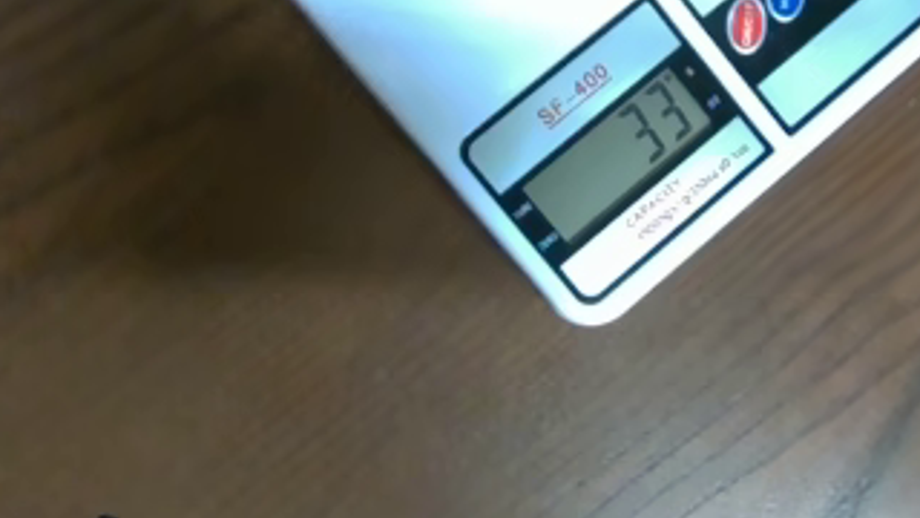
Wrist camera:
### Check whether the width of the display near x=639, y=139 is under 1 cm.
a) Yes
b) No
b) No

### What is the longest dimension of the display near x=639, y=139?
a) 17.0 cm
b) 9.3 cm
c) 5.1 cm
c) 5.1 cm

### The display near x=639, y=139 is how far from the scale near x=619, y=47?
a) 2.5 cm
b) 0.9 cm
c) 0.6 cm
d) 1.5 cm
a) 2.5 cm

